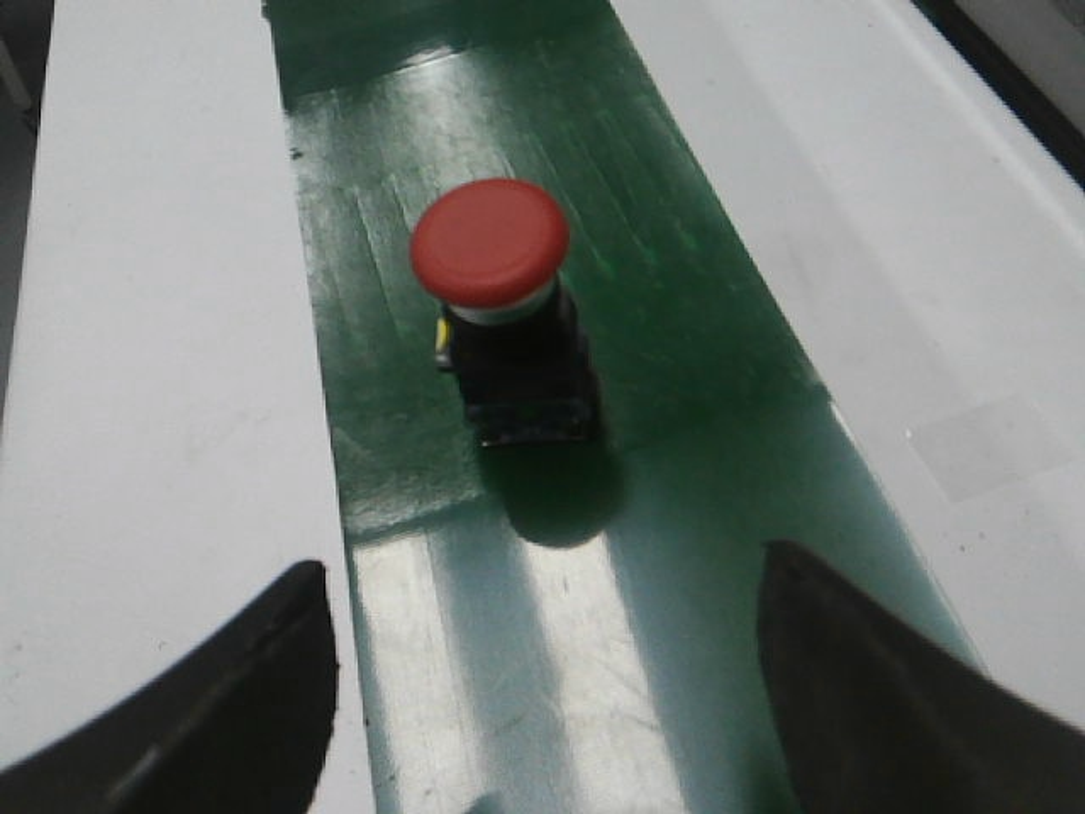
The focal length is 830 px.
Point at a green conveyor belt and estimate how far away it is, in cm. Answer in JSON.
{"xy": [555, 594], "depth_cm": 22.1}
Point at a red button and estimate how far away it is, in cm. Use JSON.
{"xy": [492, 241], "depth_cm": 18.6}
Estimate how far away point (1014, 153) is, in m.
0.374
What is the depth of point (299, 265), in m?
0.396
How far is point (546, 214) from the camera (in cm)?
18.8
